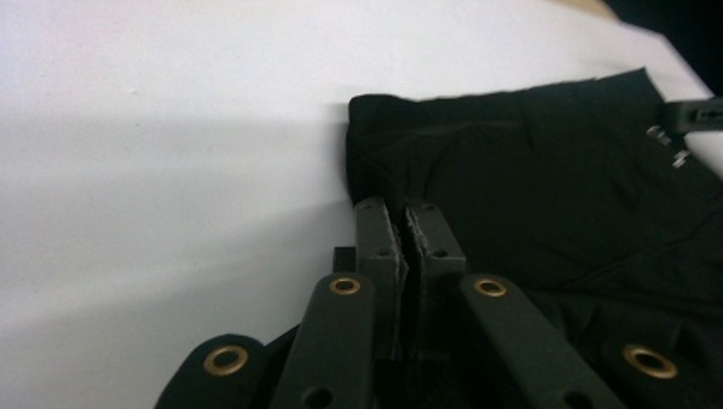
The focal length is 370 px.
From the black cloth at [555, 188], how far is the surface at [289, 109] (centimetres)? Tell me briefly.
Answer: ~15cm
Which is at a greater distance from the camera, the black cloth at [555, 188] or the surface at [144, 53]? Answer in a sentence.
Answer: It's the black cloth at [555, 188].
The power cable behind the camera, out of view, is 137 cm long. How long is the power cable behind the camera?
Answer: 137 cm
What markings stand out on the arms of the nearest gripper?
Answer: The arms have brass-coloured rings around round holes.
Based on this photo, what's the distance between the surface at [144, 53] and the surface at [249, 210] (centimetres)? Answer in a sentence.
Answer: They're about 6cm apart.
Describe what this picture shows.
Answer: A dark robot gripper is at the edge of a piece of black cloth on a white surface, with part of another dark device at the right.
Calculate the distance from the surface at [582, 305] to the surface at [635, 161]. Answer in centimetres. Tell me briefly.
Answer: Estimated: 13cm.
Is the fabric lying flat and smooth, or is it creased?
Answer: The fabric is creased, with visible folds and wrinkles.
